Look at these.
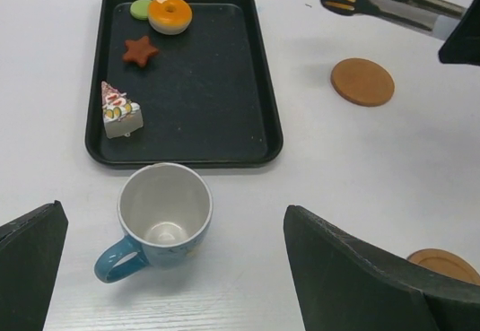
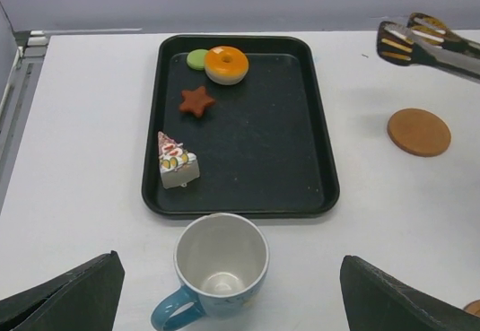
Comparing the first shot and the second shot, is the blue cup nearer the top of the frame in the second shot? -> No.
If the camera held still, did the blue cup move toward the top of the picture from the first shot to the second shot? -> No.
